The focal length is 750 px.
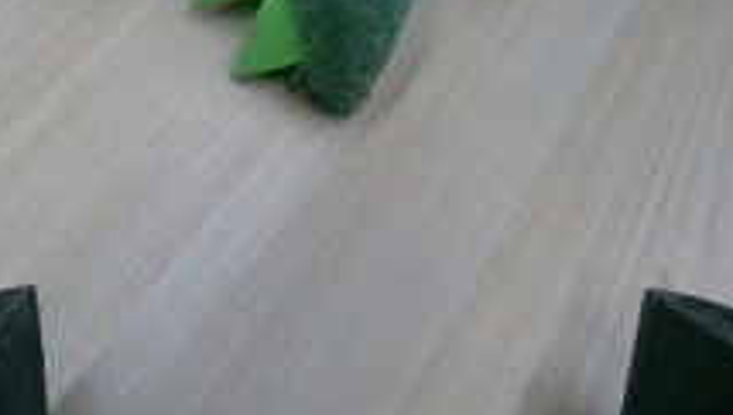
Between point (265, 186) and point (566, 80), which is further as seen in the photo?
point (566, 80)

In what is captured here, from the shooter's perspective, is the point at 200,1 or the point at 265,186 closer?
the point at 265,186

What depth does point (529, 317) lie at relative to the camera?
0.12m

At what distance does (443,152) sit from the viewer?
13.2cm

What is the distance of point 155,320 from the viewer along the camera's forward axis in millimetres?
108

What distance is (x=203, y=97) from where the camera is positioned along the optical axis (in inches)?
5.24

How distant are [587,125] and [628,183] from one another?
1.3cm

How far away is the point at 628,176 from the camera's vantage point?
0.13m

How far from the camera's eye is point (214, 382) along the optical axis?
10.4 centimetres

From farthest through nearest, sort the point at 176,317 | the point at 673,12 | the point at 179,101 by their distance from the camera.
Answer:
1. the point at 673,12
2. the point at 179,101
3. the point at 176,317

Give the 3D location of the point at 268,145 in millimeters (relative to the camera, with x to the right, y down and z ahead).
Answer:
(-17, -10, 129)

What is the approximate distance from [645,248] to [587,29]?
0.159ft

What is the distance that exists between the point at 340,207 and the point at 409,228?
0.01 metres

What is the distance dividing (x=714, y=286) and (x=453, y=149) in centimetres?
4.6

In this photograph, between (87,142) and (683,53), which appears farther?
(683,53)

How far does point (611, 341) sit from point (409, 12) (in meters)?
0.07

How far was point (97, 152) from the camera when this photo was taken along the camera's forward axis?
4.88 inches

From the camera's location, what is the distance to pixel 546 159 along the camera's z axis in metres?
0.13

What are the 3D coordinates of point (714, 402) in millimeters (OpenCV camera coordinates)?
(36, 20, 80)

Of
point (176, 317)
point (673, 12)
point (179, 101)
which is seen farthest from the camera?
point (673, 12)

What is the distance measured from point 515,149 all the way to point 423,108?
0.058 feet

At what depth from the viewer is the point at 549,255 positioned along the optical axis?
123mm

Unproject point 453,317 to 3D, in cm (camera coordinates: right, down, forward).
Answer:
(1.3, 1.7, 11.5)
